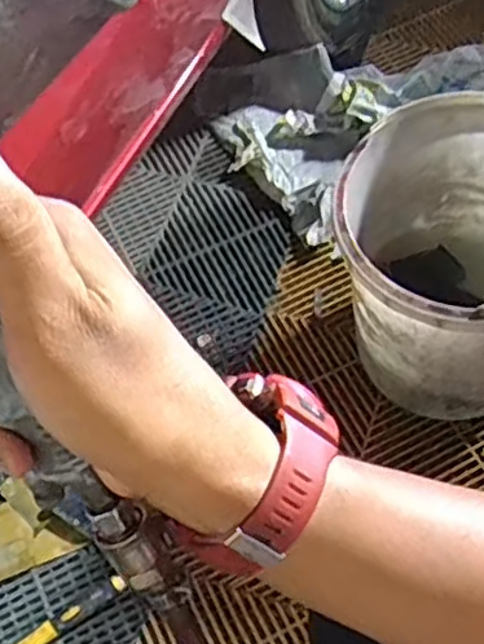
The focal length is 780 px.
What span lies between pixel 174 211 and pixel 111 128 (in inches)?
14.59

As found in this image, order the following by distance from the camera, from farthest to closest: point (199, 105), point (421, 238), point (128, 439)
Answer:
point (199, 105), point (421, 238), point (128, 439)

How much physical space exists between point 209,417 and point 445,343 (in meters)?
0.614

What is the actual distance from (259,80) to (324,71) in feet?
0.355

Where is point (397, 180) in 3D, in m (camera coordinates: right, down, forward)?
(0.200, -0.181, 0.997)

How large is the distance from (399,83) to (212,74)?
30.4cm

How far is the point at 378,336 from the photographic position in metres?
0.907

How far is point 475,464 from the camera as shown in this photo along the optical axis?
97.3 cm

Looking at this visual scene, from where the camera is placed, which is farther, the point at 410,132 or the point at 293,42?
the point at 293,42

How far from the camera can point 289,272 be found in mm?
1173

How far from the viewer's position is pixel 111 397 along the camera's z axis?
235mm

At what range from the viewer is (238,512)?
263mm

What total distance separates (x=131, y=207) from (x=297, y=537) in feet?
3.379

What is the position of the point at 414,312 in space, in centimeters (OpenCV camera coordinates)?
(17.7, -1.0, 78.4)

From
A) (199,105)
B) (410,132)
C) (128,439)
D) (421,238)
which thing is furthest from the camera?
(199,105)

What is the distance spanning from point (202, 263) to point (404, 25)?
1.918 ft

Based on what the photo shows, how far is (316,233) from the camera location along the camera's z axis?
1.166 meters

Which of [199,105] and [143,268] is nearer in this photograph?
[143,268]

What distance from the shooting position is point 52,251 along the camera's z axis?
0.741 feet

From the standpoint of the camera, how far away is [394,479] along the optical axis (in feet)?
1.018

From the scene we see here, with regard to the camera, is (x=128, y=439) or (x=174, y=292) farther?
(x=174, y=292)

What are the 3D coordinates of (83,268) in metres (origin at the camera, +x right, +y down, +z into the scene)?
(-0.048, -0.016, 0.242)

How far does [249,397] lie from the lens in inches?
11.88
